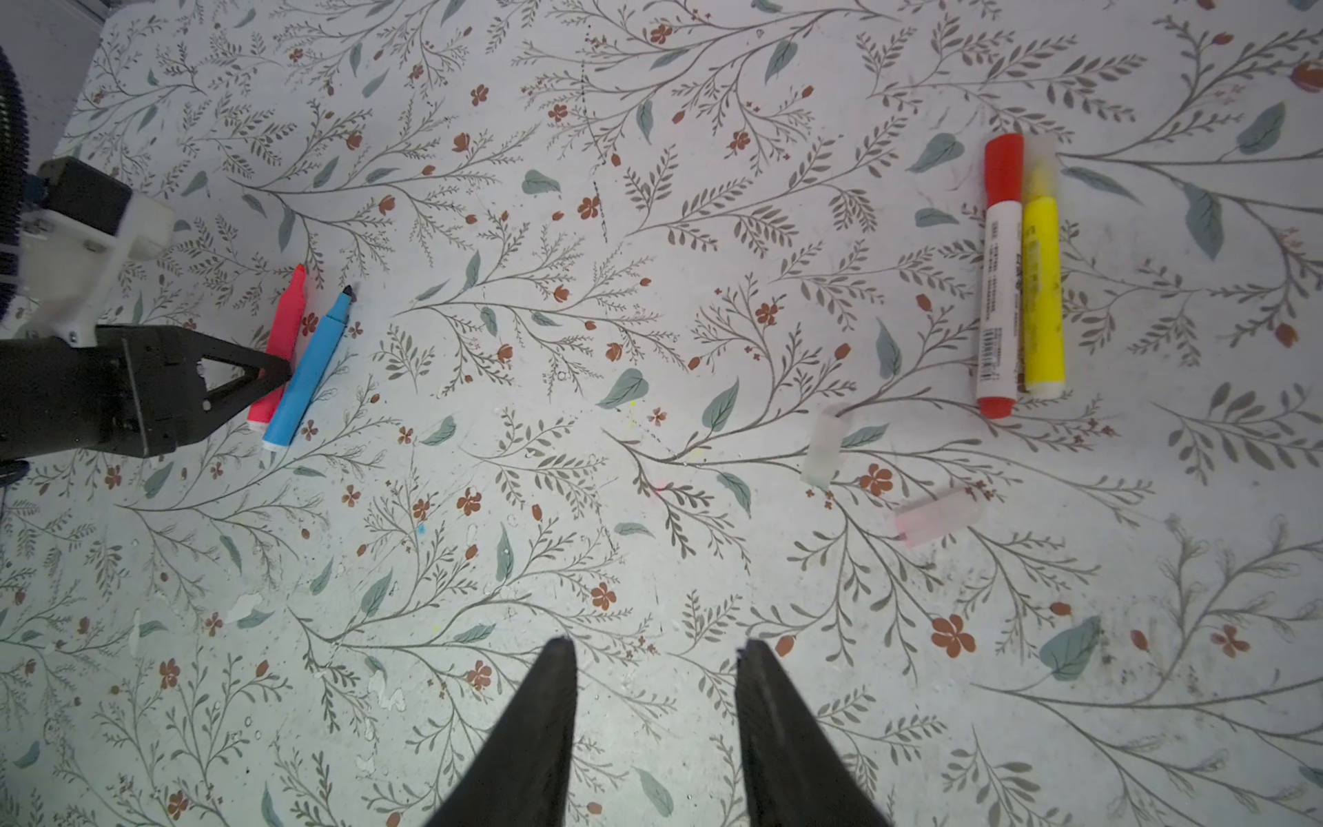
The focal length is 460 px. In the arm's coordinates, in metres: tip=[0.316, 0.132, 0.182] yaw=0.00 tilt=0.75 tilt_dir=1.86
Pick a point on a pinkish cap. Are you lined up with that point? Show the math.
Pinkish cap: pixel (938, 517)
Going straight down, the gripper lands at: (731, 577)
Error right in the image ≈ 0.103 m
Error up in the image ≈ 0.028 m
Image right, in the arm's axes = (cos(yaw), sin(yaw)) = (cos(0.00), sin(0.00)) = (1.000, 0.000)
Image up, in the arm's axes = (-sin(yaw), cos(yaw)) = (0.000, 1.000)
Move = error right × image right + error up × image up = 0.103 × (1.000, 0.000) + 0.028 × (0.000, 1.000) = (0.103, 0.028) m
Goal = tip + move = (0.316, 0.132) + (0.103, 0.028) = (0.419, 0.160) m
Distance to move = √(0.103² + 0.028²) = 0.107 m
Lined up (within 0.02 m)? 0.107 ≥ 0.02, so no
